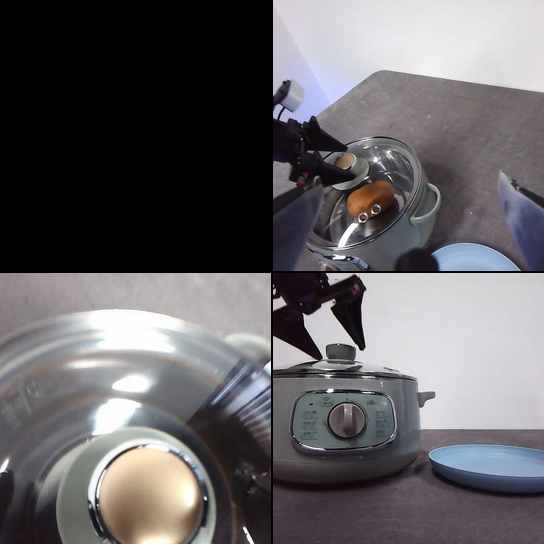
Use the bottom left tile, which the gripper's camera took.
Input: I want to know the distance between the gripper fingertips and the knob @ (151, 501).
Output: approximately 1.0 in
